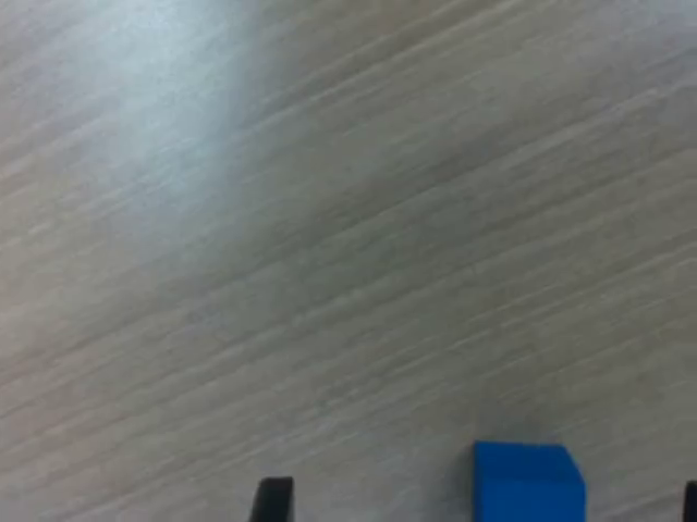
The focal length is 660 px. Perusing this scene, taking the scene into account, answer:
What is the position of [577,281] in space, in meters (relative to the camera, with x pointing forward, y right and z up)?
(0.182, 0.062, -0.005)

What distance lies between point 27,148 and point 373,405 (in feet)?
0.400

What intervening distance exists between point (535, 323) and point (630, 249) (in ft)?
0.104

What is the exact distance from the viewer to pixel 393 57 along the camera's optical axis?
17.9 centimetres

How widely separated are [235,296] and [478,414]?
77 mm

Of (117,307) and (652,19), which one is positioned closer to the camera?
(652,19)

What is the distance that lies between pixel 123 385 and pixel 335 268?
0.072 metres

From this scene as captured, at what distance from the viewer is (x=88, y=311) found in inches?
7.65

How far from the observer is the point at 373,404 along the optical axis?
0.190 m

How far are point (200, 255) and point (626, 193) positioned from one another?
117 millimetres

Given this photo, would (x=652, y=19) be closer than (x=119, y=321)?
Yes

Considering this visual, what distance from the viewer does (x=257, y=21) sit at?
0.592ft

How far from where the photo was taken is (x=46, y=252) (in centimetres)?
19.3

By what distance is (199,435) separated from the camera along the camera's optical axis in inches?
7.72

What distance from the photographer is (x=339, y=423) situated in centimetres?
19.2

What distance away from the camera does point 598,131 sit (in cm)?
17.6

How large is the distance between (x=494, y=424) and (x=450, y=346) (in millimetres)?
26

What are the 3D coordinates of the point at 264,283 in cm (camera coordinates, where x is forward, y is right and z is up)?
(18.9, -2.4, -0.6)

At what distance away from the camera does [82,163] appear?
189 millimetres

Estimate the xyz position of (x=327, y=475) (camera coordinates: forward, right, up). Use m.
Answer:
(0.194, -0.006, -0.062)
